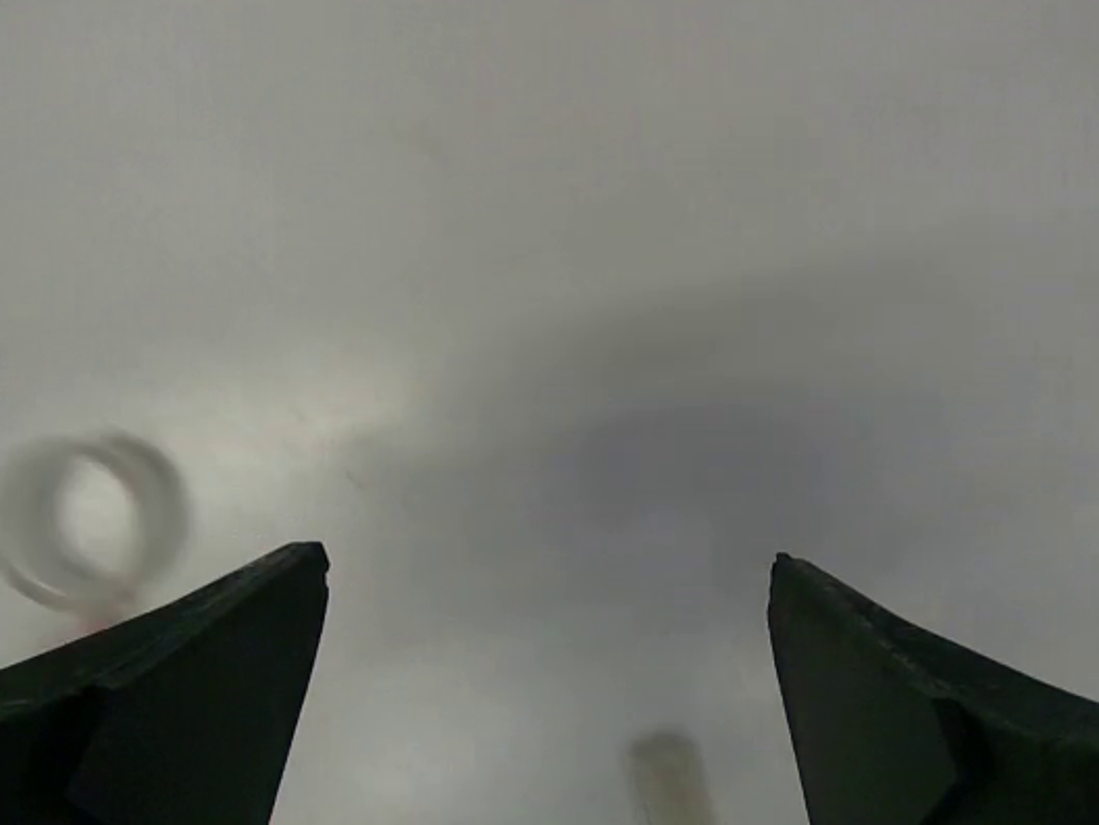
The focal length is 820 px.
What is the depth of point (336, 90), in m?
0.271
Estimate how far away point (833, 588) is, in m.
0.121
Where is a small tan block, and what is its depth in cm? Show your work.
Pixel: (677, 809)
Opposite edges: (643, 819), (710, 803)
Apparent span = √((710 - 643)² + (819 - 803)²) = 69 px
Physical span ≈ 2.6 cm
Distance from the camera = focal length × physical span / apparent span = 820 × 2.6 / 69 = 30.9 cm
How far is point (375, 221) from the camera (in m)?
0.276
